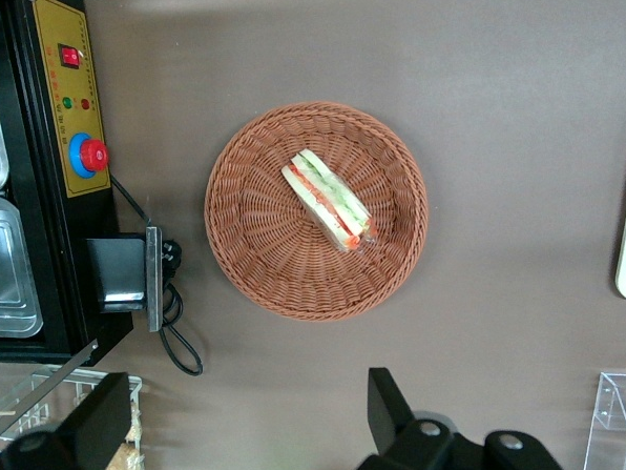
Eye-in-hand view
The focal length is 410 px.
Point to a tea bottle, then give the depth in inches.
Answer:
The camera can't see the tea bottle from here.
What's the camera's distance to the basket located at [244, 252]? No need to be exact. Reply in plain English.
Answer:
Depth: 23 inches.
Work out how far the spot at [9, 287] is from the camera's viewpoint. No need to be exact. Reply in plain English.
Answer:
Looks like 21 inches.
